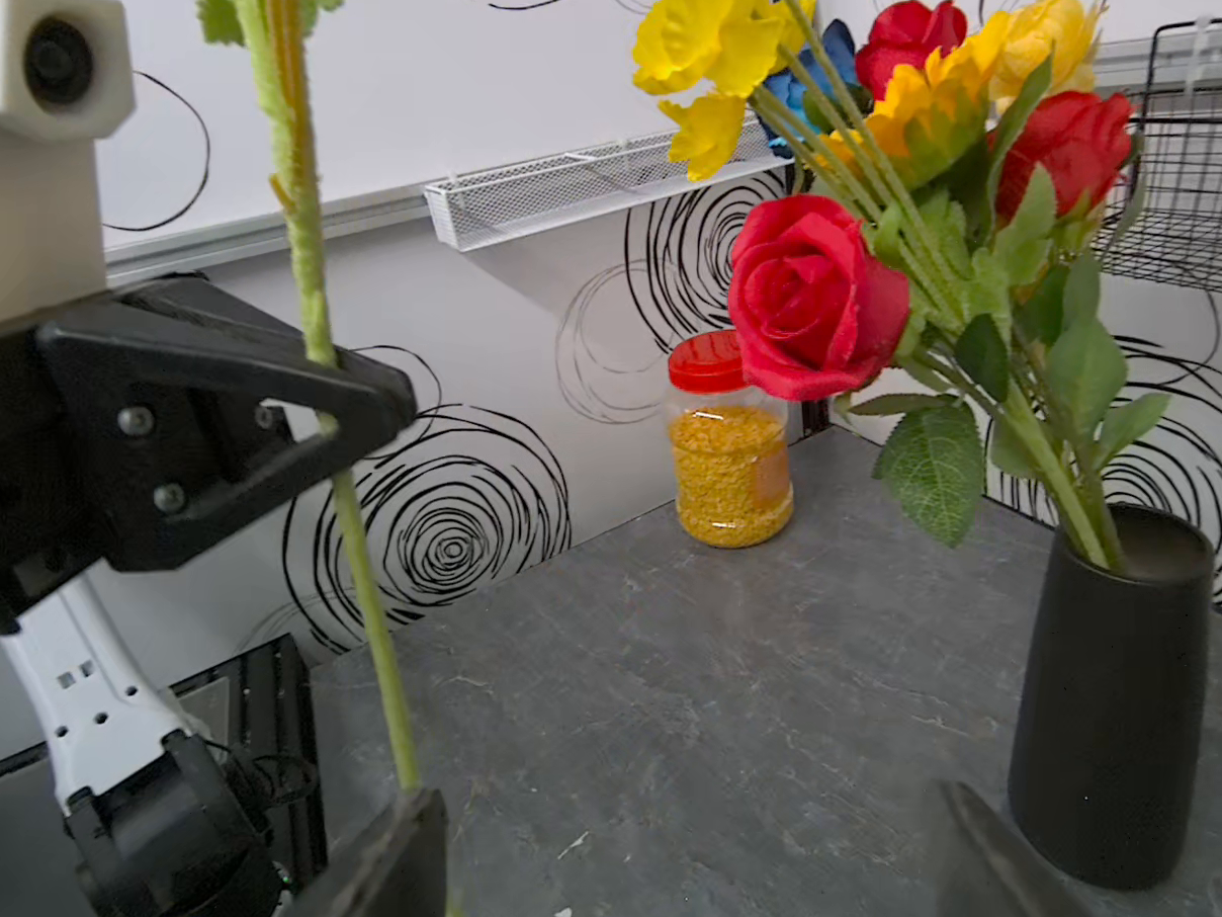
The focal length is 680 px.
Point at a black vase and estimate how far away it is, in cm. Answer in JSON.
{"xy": [1119, 657], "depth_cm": 34.2}
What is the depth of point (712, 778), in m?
0.517
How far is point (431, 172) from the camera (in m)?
0.676
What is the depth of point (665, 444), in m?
0.915
